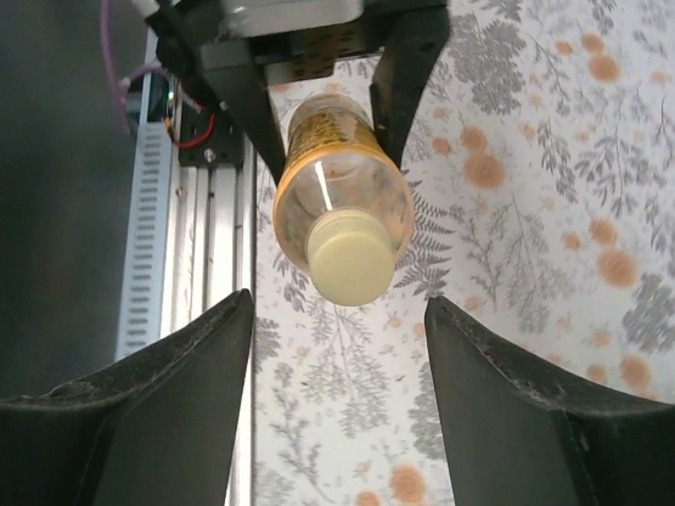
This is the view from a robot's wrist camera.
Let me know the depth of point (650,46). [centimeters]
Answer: About 59.6 cm
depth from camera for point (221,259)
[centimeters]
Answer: About 49.6 cm
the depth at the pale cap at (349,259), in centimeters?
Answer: About 16.3 cm
